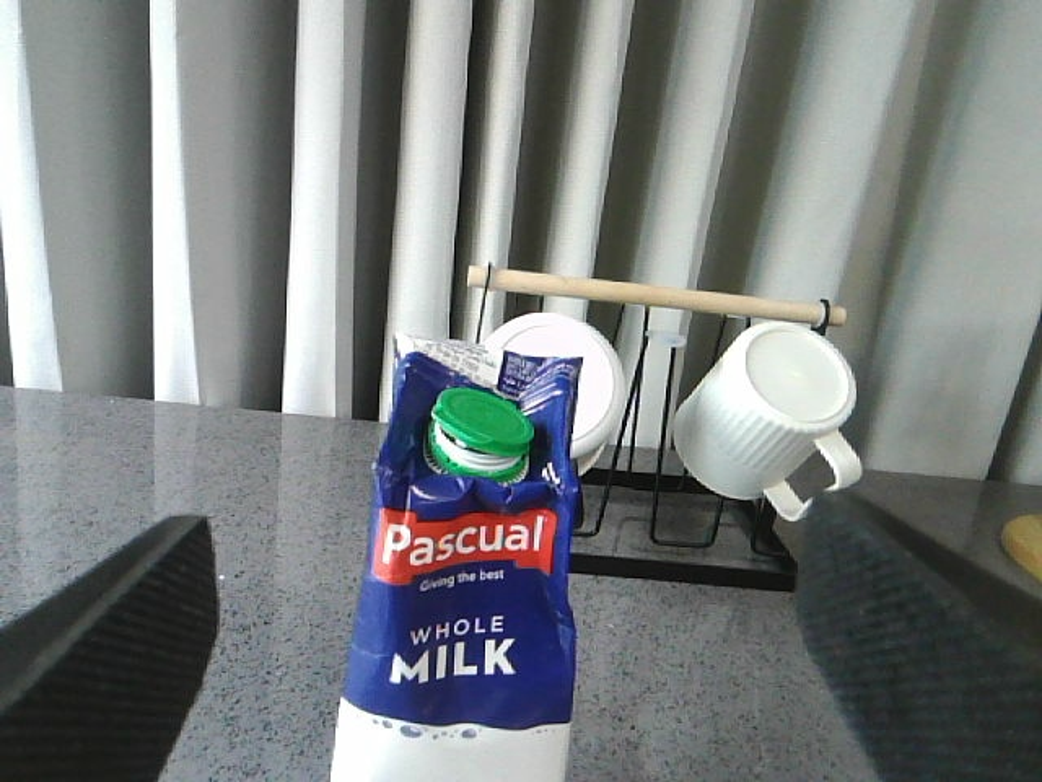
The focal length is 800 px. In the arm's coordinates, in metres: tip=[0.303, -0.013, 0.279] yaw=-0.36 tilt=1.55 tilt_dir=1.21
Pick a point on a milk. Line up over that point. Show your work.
Milk: pixel (474, 605)
Spot straight below the gripper: below the picture
Error right in the picture ≈ -0.001 m
Error up in the picture ≈ 0.090 m
Picture right, in the arm's axes = (cos(yaw), sin(yaw)) = (cos(-0.36), sin(-0.36)) = (0.936, -0.352)
Picture up, in the arm's axes = (-sin(yaw), cos(yaw)) = (0.352, 0.936)
Move = error right × picture right + error up × picture up = -0.001 × (0.936, -0.352) + 0.090 × (0.352, 0.936) = (0.031, 0.085) m
Goal = tip + move = (0.303, -0.013) + (0.031, 0.085) = (0.334, 0.072) m
Length of the move = √(0.031² + 0.085²) = 0.090 m
Lined up already (within 0.02 m)? 0.090 ≥ 0.02, so no
